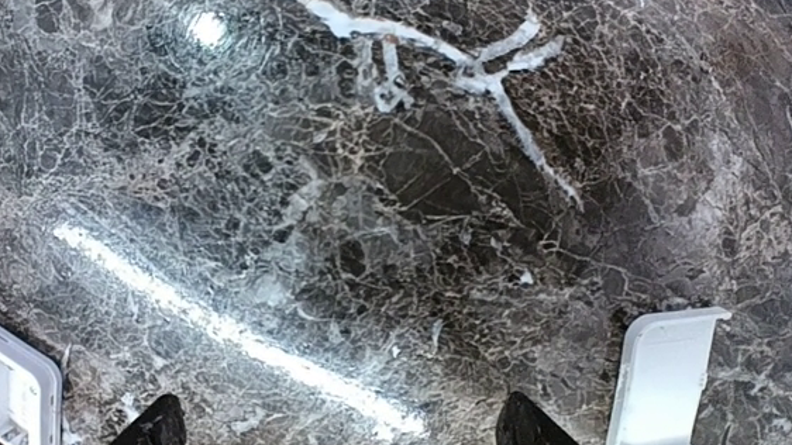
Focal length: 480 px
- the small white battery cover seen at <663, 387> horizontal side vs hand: Right.
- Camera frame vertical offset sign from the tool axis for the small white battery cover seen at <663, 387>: Down.
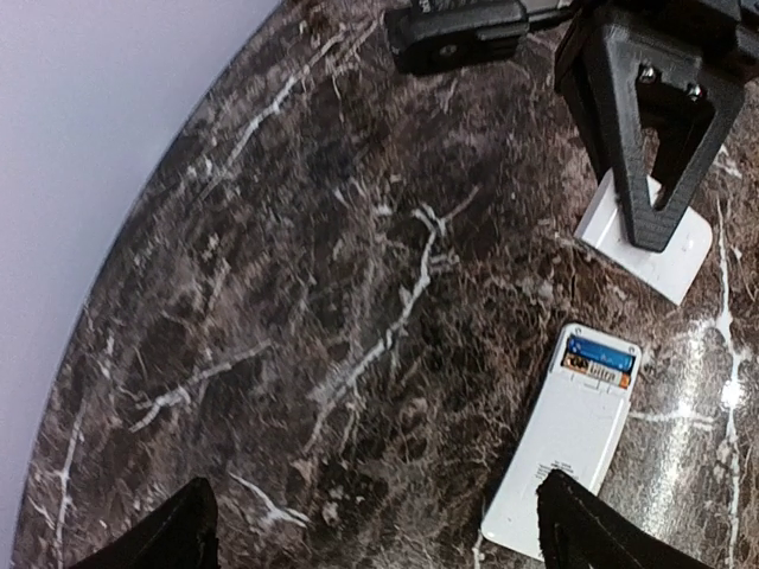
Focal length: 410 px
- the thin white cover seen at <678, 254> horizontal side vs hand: Right.
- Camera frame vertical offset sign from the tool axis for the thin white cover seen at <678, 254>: Up.
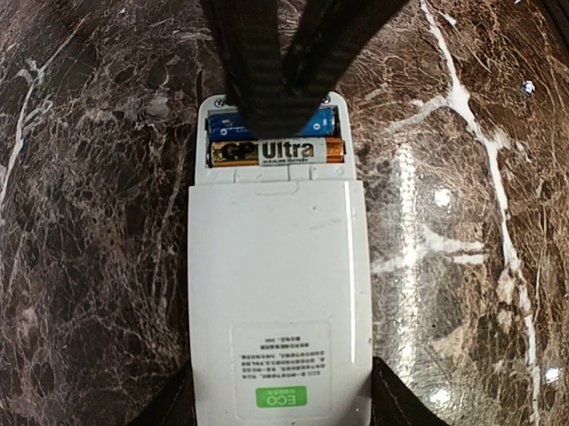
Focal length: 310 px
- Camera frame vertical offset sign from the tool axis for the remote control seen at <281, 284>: Up.
